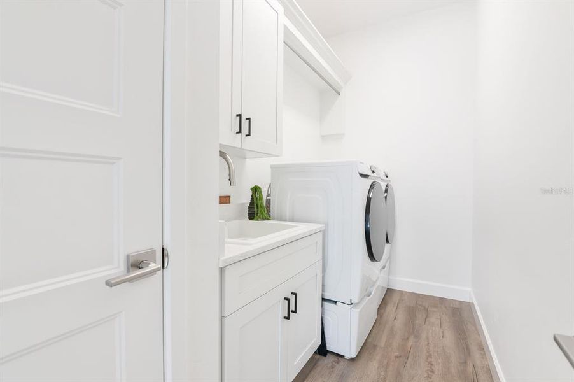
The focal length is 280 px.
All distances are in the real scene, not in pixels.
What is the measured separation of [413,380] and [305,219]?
3.58 feet

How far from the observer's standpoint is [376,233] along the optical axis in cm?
191

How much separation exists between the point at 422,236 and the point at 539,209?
1.89 meters

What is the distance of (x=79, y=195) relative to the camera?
604 mm

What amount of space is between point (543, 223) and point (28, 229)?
1490 mm

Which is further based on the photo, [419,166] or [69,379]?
[419,166]

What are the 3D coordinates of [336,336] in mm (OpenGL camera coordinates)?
(315, -916, -1752)

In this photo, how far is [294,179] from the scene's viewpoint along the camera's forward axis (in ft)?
6.19

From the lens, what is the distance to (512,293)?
130cm

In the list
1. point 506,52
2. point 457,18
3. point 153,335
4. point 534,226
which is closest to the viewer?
point 153,335

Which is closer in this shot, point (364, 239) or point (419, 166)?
point (364, 239)

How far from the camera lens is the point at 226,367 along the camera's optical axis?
0.97 meters

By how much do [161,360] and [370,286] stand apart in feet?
5.08

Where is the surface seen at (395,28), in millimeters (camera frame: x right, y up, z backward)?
(1140, 1702, -2922)

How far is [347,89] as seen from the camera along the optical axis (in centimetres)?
318

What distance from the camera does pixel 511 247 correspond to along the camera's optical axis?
1.34 meters

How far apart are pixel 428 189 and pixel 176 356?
2.68m

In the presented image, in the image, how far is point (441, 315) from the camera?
7.65 ft

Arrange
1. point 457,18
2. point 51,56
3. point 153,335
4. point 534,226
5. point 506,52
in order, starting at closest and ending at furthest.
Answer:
point 51,56, point 153,335, point 534,226, point 506,52, point 457,18

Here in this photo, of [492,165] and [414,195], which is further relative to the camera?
[414,195]

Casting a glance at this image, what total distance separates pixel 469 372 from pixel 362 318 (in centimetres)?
65

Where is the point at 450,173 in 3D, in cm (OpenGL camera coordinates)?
(158, 17, -269)

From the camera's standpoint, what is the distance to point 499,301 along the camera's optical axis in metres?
1.54
